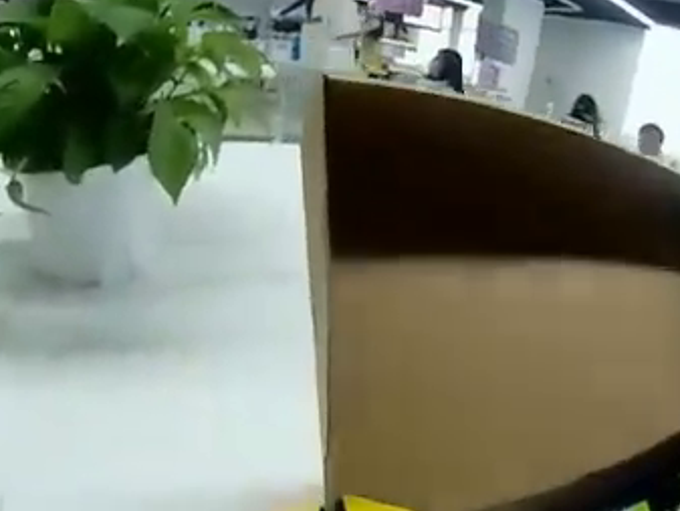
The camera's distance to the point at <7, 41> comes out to 9.2 in.
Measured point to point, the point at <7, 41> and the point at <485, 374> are 15.9 in apart.
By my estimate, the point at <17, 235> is 17.6 in from the camera.
